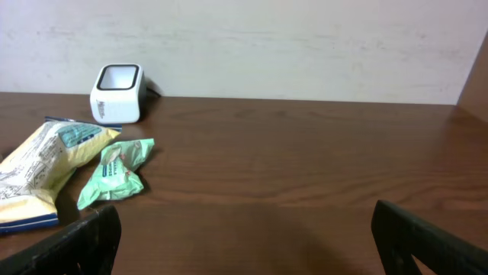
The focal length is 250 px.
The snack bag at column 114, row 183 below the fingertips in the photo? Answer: no
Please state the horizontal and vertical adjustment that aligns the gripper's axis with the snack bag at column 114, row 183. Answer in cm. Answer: left: 15.7 cm / down: 10.7 cm
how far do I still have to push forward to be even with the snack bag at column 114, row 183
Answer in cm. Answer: 17.8 cm
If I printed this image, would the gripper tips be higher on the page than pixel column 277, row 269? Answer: yes
